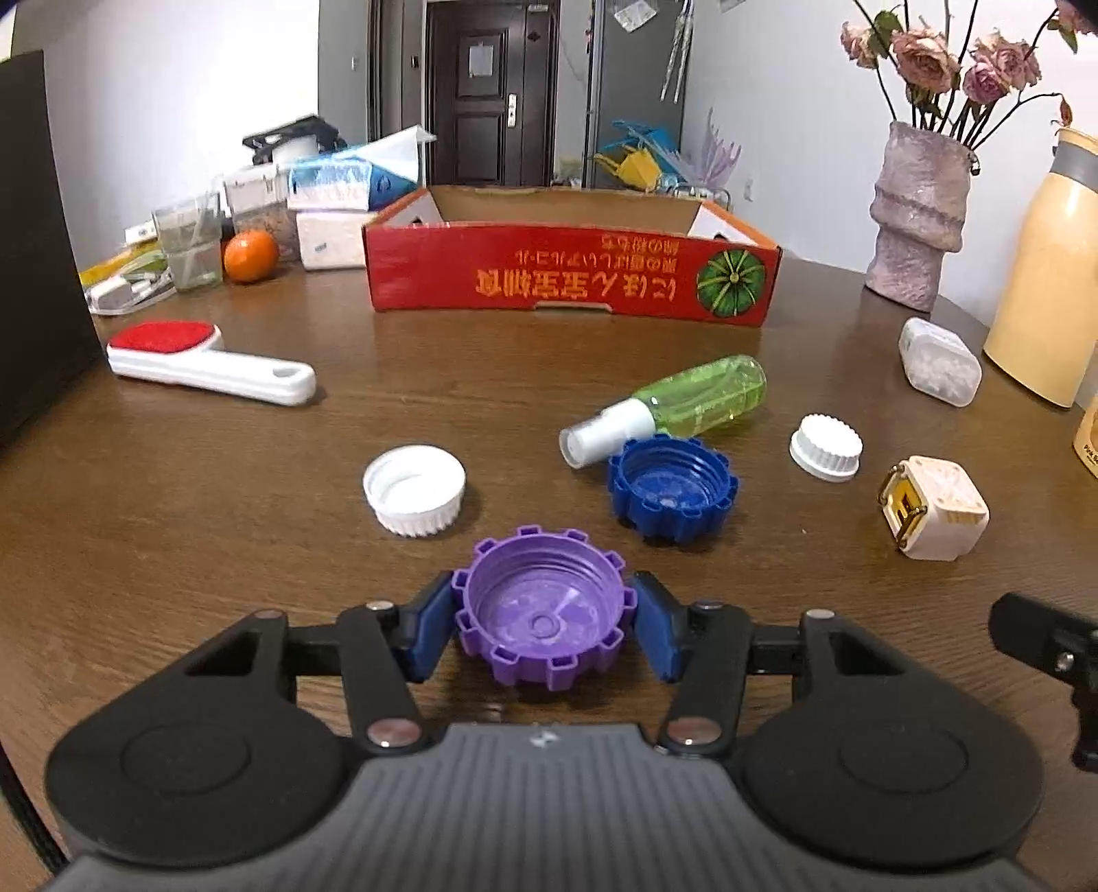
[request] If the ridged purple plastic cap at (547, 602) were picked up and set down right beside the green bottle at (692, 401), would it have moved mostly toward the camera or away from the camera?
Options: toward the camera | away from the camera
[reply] away from the camera
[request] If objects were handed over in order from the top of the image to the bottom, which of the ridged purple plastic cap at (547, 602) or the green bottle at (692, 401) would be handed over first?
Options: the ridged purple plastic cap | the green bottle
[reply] the green bottle
